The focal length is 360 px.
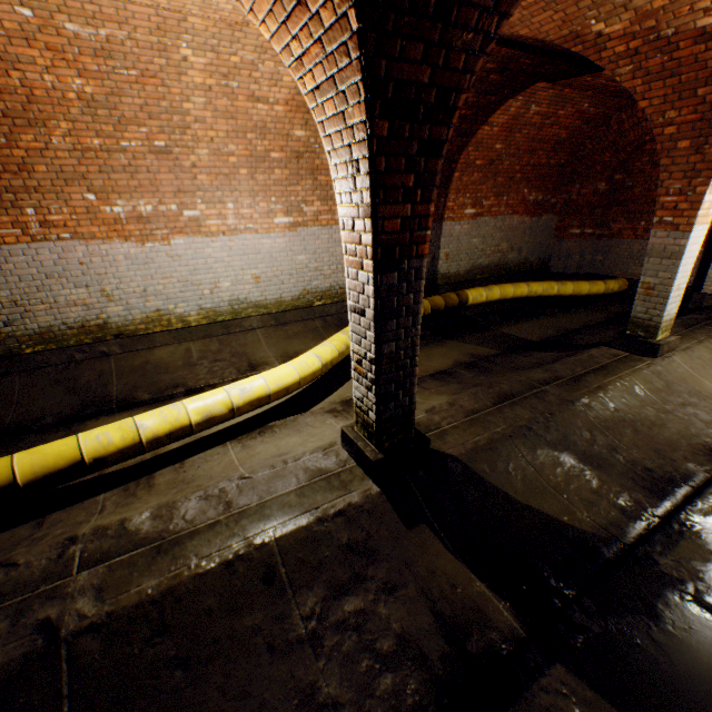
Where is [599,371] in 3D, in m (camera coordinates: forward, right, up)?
(5.04, 3.44, -0.21)

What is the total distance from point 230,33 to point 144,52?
110 cm

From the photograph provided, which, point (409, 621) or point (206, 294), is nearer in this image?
point (409, 621)

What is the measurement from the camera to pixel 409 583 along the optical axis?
2594 millimetres

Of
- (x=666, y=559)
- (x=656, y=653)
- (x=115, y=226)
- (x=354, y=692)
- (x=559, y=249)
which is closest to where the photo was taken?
(x=354, y=692)

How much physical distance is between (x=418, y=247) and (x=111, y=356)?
19.2 ft

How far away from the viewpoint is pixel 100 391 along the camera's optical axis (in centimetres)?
557

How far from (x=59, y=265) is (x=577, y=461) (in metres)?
7.56

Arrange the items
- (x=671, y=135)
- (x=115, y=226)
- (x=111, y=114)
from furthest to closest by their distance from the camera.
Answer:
(x=115, y=226) → (x=111, y=114) → (x=671, y=135)

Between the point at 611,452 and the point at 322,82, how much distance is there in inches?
172

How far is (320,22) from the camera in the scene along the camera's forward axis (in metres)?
1.96

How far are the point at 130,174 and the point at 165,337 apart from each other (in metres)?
2.67

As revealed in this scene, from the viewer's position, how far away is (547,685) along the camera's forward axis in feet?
7.14

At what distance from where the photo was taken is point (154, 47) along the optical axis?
4391mm

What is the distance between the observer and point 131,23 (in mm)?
4066

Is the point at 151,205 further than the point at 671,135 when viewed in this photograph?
Yes

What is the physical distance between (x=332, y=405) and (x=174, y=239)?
405cm

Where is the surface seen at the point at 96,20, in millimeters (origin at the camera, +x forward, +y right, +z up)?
(3943, -2877, 3715)

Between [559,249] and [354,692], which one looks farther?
[559,249]

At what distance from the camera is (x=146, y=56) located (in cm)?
446

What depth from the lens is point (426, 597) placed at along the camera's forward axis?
99.1 inches

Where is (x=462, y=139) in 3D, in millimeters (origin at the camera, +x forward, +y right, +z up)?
(7812, 2332, 4749)

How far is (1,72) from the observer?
4145mm
